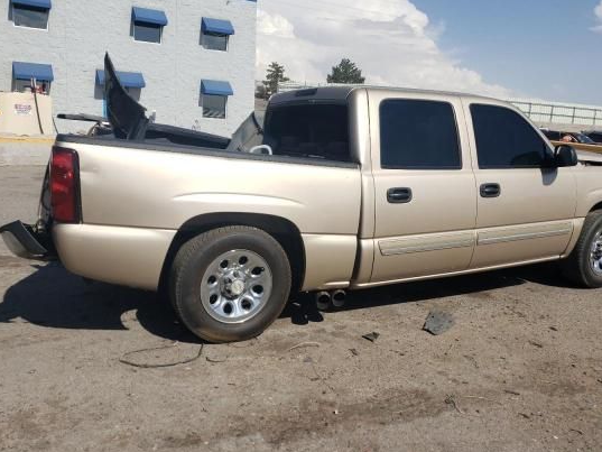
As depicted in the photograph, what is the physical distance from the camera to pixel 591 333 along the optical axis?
4.55 metres

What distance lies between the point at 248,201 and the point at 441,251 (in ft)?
5.55

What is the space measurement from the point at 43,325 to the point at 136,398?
1.41 m

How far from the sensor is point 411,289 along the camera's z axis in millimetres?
5513

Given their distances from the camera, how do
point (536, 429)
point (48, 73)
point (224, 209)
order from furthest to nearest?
point (48, 73) > point (224, 209) > point (536, 429)

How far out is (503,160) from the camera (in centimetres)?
495

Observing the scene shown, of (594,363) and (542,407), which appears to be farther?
(594,363)

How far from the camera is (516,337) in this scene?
4434 mm

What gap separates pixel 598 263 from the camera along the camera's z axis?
5.77 metres

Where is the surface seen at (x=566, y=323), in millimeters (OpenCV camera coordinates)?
(2214, 813, 4767)

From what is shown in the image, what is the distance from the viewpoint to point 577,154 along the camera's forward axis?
5.70m

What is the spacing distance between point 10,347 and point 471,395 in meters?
2.98

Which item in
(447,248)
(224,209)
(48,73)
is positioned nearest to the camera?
(224,209)

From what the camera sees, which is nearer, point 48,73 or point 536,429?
point 536,429

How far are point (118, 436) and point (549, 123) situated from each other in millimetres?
64208

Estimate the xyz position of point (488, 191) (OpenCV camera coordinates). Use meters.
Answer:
(1.54, -0.29, 4.74)

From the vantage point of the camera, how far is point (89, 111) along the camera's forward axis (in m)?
25.5

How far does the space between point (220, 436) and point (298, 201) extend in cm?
165

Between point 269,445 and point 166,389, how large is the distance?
2.70ft

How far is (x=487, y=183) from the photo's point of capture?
4.74 m

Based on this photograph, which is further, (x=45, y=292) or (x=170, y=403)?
(x=45, y=292)

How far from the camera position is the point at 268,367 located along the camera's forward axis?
3.73m

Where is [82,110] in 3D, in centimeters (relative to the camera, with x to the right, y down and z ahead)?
(-928, -490, 2497)
